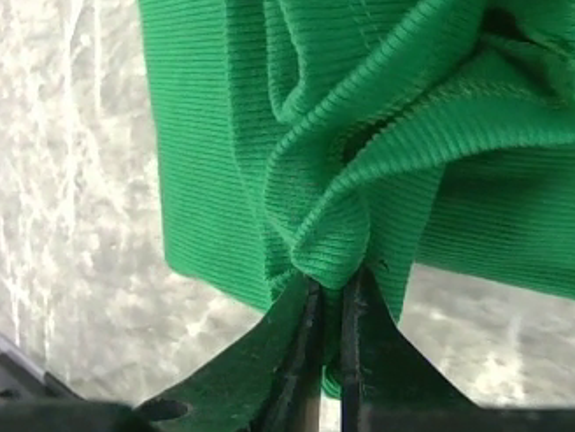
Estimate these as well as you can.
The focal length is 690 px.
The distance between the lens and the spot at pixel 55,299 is 43 centimeters.
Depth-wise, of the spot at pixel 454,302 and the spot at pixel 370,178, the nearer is the spot at pixel 370,178.
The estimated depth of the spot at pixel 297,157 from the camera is 14 centimeters.
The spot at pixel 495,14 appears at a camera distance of 13 centimeters.
